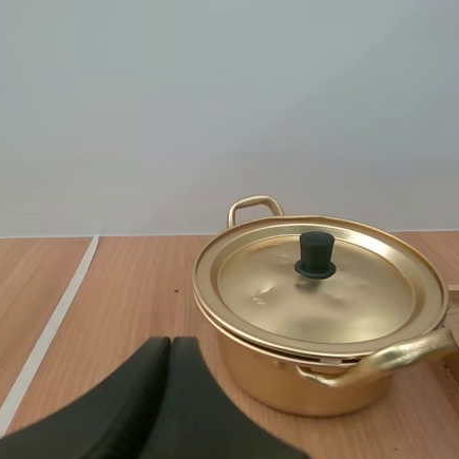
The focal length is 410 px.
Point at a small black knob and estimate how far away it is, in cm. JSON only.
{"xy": [316, 264], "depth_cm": 27.6}
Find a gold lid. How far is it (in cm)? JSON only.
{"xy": [383, 298], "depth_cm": 26.2}
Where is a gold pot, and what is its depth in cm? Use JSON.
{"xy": [322, 305], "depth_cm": 25.7}
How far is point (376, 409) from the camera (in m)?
0.276
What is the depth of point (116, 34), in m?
0.394
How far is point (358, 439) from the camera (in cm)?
25.6
